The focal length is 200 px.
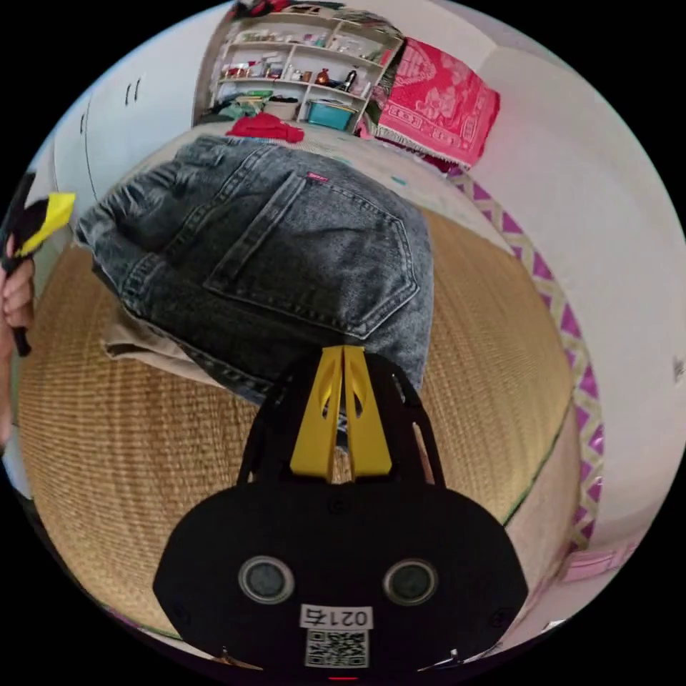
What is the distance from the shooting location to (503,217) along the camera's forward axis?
1.38 meters

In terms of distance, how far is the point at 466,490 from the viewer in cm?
39.7

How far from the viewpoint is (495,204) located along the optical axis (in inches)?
55.02
